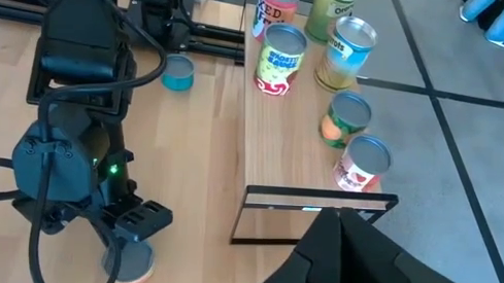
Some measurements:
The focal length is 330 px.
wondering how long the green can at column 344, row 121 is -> 8.5 centimeters.
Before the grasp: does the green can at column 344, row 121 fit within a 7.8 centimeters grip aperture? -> Yes.
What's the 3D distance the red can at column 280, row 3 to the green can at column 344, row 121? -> 22.6 centimeters.
